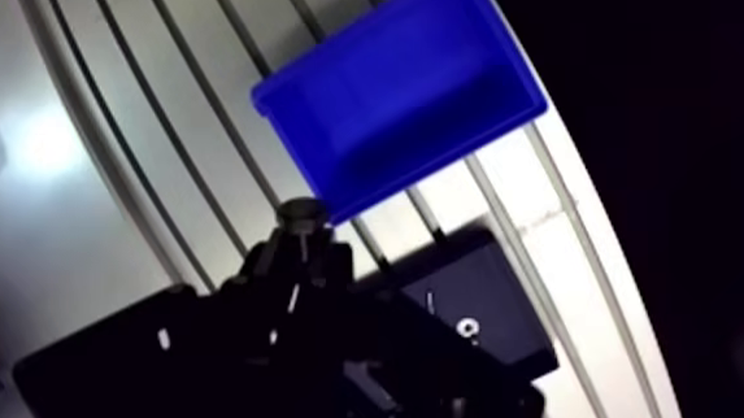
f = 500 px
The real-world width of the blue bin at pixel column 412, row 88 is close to 10.0 cm.
